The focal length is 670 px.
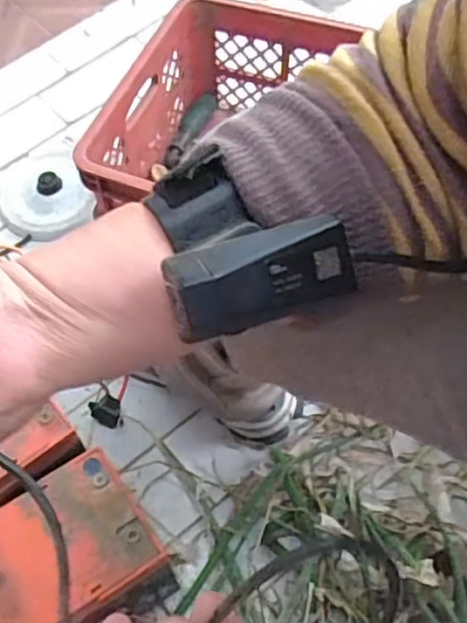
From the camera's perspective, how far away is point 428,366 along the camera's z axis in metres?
0.364

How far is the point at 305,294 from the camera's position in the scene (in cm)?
25.2

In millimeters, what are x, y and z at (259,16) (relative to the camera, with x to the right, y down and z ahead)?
(30, -368, 865)

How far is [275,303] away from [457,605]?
0.524 metres

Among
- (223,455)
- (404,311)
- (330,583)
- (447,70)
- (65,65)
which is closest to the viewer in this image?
(447,70)

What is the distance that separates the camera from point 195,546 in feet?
2.309

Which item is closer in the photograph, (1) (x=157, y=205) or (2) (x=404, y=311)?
(1) (x=157, y=205)

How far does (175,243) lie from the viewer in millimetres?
276

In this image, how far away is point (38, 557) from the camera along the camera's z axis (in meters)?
0.546

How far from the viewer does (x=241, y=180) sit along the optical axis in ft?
0.895

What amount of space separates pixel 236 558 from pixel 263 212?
522mm

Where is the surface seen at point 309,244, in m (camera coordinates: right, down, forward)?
(0.027, -0.024, 0.250)

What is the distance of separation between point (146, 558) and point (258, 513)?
0.654 feet

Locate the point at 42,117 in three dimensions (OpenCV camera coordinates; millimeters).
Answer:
(-297, -298, 1024)

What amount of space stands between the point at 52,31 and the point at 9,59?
0.300ft

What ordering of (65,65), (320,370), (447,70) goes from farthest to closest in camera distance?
(65,65), (320,370), (447,70)

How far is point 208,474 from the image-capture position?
2.451 feet

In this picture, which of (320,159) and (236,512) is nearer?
(320,159)

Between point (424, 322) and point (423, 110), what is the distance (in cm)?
12.3

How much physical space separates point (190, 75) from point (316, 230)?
76.3 centimetres

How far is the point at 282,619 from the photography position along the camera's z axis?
658mm

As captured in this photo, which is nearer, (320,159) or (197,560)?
(320,159)

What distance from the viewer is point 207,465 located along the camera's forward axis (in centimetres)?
75.2
